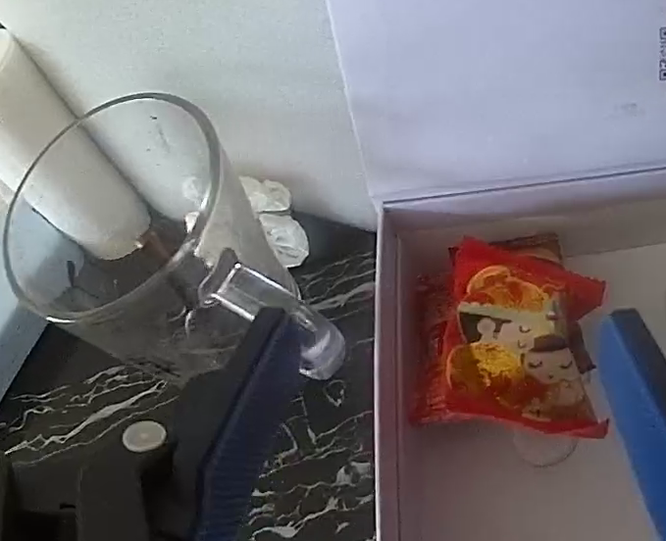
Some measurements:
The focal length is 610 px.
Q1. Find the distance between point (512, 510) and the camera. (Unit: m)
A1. 0.205 m.

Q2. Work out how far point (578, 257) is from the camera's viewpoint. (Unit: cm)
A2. 24.0 cm.

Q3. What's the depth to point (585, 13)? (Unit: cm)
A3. 15.7 cm.

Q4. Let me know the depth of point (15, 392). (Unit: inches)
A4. 11.8 in.

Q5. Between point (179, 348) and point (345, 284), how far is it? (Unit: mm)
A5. 95 mm.

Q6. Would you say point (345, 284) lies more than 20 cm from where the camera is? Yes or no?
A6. Yes.

